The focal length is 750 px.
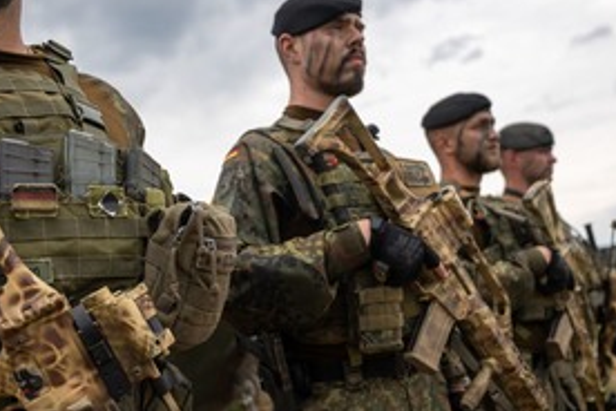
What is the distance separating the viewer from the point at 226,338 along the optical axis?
4.21 meters

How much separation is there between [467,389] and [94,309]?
1.82 meters

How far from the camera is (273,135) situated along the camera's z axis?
273 centimetres

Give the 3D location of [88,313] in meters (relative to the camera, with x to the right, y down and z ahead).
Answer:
(-0.41, 0.20, 1.37)

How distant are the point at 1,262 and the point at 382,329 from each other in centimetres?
139

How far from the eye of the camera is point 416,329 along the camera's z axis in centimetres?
261

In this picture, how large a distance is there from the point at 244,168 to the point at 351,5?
762 millimetres

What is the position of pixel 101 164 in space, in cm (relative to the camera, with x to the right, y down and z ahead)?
(-45, -9, 163)

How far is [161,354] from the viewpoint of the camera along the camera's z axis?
1.45 metres

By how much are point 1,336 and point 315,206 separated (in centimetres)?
144

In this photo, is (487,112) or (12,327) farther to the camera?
(487,112)

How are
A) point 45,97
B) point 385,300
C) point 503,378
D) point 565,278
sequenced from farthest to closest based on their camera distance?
point 565,278
point 503,378
point 385,300
point 45,97

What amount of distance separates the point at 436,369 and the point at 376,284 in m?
0.36

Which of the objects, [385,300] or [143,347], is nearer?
[143,347]

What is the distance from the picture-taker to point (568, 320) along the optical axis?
381 cm

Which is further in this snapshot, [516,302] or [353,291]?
[516,302]

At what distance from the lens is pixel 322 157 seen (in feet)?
8.89

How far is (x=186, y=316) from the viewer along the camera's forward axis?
1.68 m

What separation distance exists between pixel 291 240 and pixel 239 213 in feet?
0.63

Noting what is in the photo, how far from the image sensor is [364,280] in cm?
249

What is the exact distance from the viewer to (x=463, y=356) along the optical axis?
2.99m

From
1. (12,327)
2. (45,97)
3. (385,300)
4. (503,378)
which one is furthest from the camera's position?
(503,378)

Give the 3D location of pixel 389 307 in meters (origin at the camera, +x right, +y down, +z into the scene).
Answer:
(0.26, 0.33, 2.45)
